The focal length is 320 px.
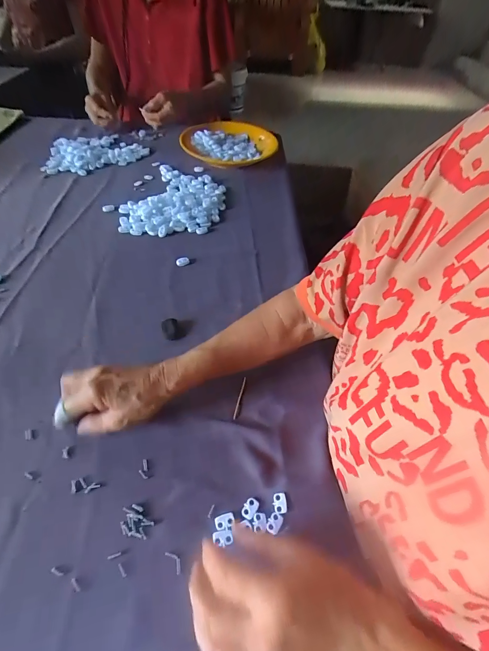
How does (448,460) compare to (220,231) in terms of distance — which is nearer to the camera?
(448,460)

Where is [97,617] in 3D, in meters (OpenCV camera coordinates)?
(-0.122, 0.242, 0.268)

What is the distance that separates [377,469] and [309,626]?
11.8 cm

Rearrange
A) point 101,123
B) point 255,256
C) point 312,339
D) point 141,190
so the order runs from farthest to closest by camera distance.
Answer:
point 101,123 > point 141,190 > point 255,256 > point 312,339

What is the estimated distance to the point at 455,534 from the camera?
202 millimetres

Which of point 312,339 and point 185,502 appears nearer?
point 185,502

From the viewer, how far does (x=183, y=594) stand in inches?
11.01

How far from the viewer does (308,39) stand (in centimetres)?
217.9

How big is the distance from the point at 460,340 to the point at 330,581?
19.0 centimetres

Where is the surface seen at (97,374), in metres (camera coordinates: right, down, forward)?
(-0.154, 0.051, 0.338)

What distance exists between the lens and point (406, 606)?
0.247 m

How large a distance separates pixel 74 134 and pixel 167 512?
92.6cm

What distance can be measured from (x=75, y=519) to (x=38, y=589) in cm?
5.4

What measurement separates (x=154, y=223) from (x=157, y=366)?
356 millimetres

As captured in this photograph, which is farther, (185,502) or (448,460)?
(185,502)

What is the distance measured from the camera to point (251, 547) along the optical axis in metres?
0.252

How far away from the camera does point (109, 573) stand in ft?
0.943

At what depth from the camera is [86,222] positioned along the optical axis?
24.17 inches

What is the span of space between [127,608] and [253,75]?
271.4 cm

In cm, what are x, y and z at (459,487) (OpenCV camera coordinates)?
(13.1, 9.9, 19.8)

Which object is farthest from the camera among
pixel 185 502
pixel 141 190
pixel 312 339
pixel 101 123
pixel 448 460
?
pixel 101 123

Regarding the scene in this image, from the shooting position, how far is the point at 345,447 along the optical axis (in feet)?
0.995

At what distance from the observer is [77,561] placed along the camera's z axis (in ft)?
0.959
